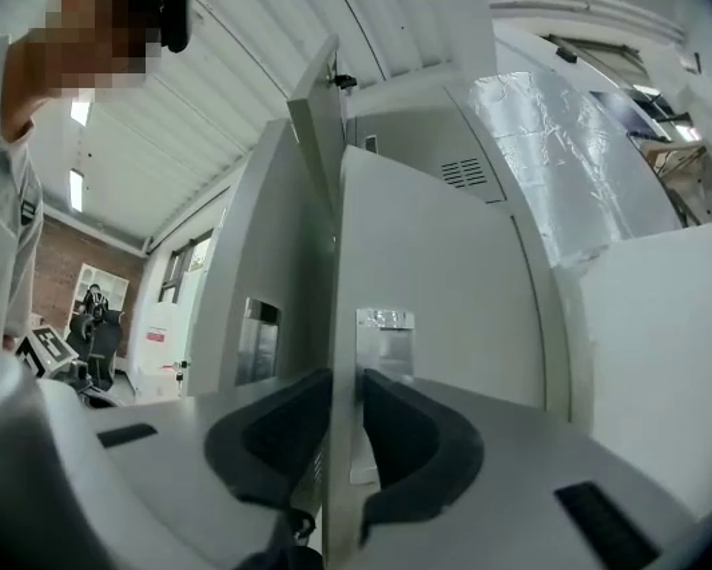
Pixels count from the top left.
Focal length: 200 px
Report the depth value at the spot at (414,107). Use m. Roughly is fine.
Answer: 0.40 meters
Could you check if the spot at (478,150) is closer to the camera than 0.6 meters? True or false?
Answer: true
